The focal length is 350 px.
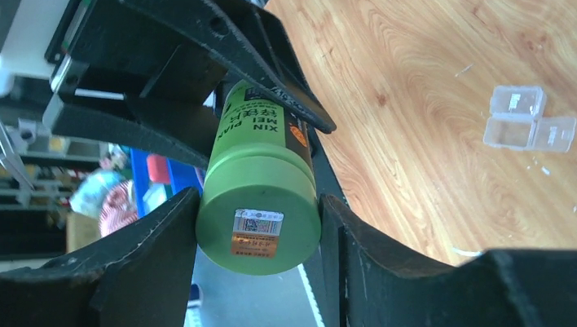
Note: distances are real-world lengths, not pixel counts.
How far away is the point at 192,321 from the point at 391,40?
66.5cm

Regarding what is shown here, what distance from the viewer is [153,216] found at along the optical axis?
0.354 ft

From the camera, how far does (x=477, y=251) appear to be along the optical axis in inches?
14.29

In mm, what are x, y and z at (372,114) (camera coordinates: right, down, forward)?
(112, -66, 474)

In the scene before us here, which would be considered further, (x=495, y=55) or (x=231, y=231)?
(x=495, y=55)

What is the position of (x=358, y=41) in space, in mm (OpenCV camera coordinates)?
(101, -176, 501)

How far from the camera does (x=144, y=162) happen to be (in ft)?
2.946

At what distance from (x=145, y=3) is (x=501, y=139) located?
0.334 meters

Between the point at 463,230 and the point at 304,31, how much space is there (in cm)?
39.8

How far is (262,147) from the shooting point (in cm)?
14.0

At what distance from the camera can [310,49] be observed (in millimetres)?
576

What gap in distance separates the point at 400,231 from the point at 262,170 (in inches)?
13.43

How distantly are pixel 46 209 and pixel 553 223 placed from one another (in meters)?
5.402

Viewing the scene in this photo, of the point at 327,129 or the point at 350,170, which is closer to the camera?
the point at 327,129

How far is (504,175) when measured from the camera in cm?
35.2

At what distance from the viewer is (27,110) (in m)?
0.413

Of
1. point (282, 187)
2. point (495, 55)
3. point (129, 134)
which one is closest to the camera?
point (282, 187)

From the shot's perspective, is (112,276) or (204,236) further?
(204,236)

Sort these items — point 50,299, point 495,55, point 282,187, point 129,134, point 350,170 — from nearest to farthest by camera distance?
point 50,299, point 282,187, point 129,134, point 495,55, point 350,170

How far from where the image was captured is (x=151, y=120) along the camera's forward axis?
18.4 cm

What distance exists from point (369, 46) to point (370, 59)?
0.069 ft

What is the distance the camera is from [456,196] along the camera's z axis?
0.383 metres

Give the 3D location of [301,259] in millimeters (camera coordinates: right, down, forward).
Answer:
(5, 38, 141)
